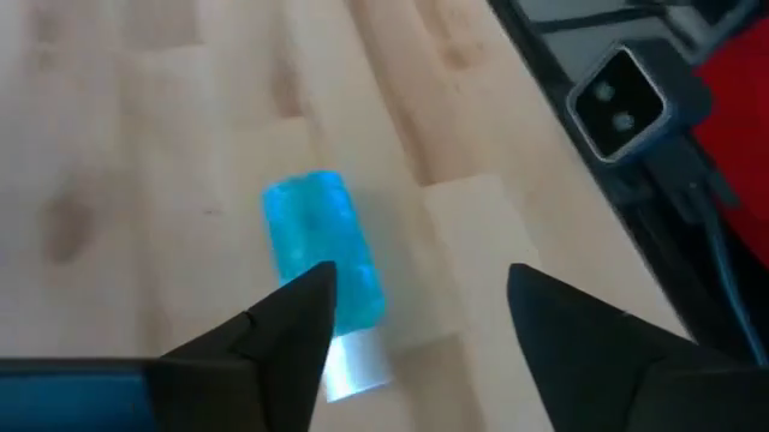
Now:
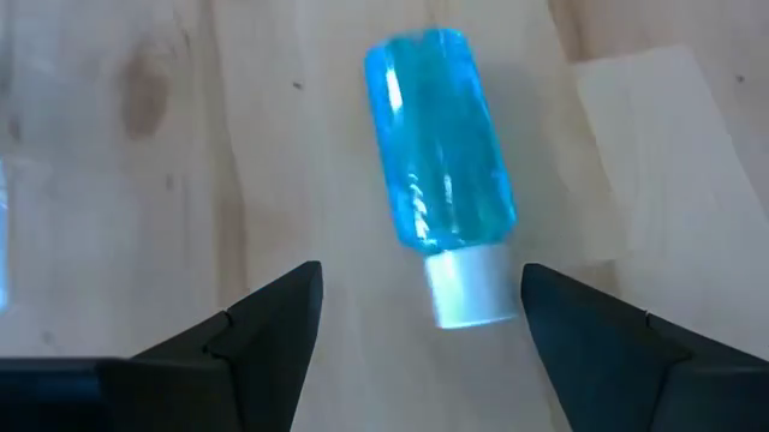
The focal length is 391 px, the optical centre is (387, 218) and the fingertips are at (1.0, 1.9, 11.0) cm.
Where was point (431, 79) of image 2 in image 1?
[314, 207]
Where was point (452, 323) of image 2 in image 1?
[345, 392]
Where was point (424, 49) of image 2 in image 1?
[308, 186]
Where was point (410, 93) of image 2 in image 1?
[298, 218]
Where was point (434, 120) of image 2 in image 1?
[318, 236]
